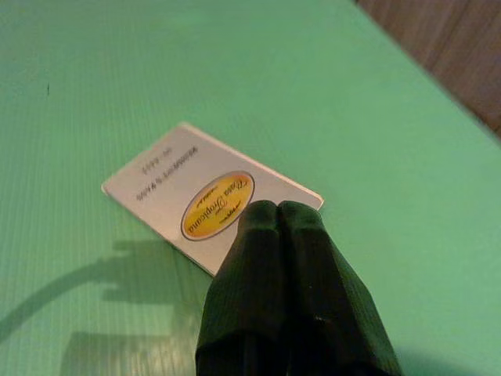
From this vantage point, how far off is the yellow oval logo? A rough figure will do.
13 centimeters
What's the end-to-end length of the yellow oval logo? A rough figure will do.
4 centimeters
